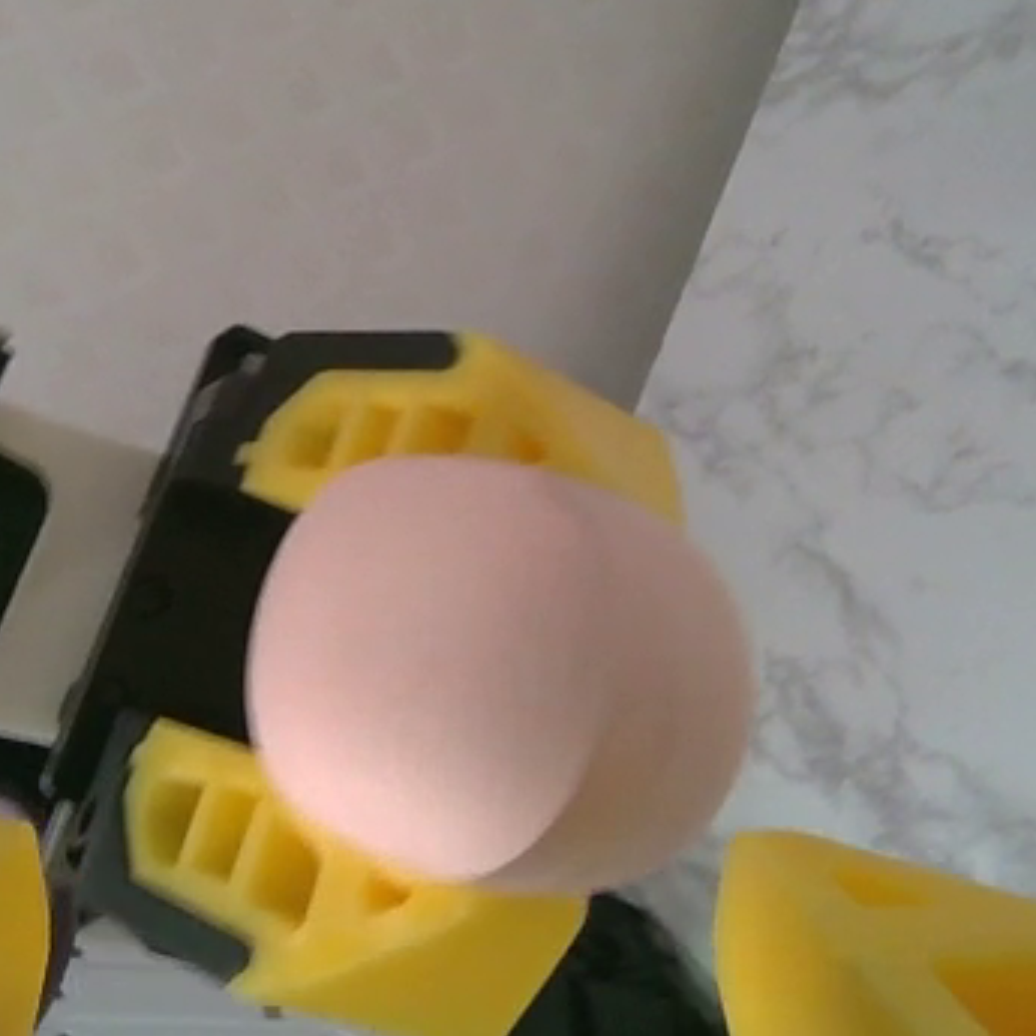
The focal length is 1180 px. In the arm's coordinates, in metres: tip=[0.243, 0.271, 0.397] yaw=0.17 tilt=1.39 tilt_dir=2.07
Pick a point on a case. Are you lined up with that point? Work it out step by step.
Case: at (481, 674)
Where the gripper would land if lowered vertically: (509, 888)
Error right in the picture ≈ 0.006 m, ignoring height (the point only appears left of the landing spot because of the viewpoint)
Error up in the picture ≈ 0.016 m
Picture right, in the arm's axes = (cos(yaw), sin(yaw)) = (cos(0.17), sin(0.17)) = (0.986, 0.169)
Picture up, in the arm's axes = (-sin(yaw), cos(yaw)) = (-0.169, 0.986)
Move = error right · picture right + error up · picture up = 0.006 · (0.986, 0.169) + 0.016 · (-0.169, 0.986) = (0.003, 0.017) m
Target = tip + move = (0.243, 0.271) + (0.003, 0.017) = (0.246, 0.288) m
Length of the move = √(0.003² + 0.017²) = 0.017 m
Lined up (within 0.02 m)? 0.017 < 0.02, so yes
